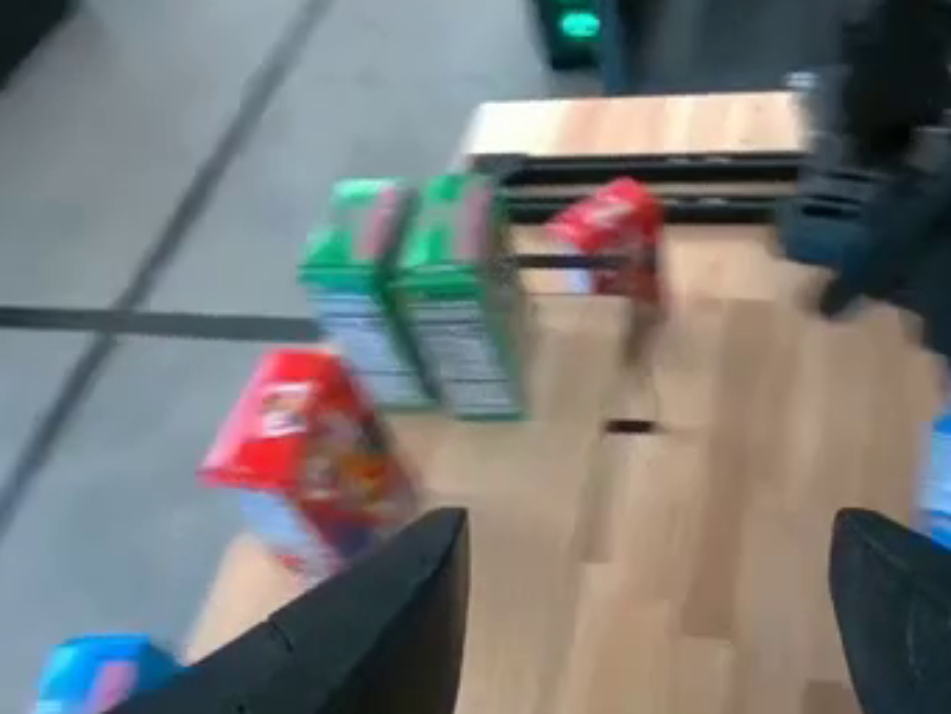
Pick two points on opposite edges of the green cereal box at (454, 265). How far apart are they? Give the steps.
Physical span: about 13.6 cm
Edge pixels: (432, 181), (495, 418)
Span in the image = sqrt((495 - 432)^2 + (418 - 181)^2) = 245 px
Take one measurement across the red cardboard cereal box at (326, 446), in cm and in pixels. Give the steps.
Physical span: about 7.6 cm
Edge pixels: (250, 518), (370, 406)
Span in the image = sqrt((370 - 250)^2 + (518 - 406)^2) = 164 px
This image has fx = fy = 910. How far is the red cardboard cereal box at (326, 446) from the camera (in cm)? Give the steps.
Distance from the camera = focal length * physical span / span in the image = 910 * 7.6 / 164 = 42.2 cm
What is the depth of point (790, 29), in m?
2.28
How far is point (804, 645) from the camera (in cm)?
56.3
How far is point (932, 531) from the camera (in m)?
0.38
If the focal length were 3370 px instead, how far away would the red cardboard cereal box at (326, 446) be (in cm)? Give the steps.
Distance from the camera = focal length * physical span / span in the image = 3370 * 7.6 / 164 = 156.2 cm
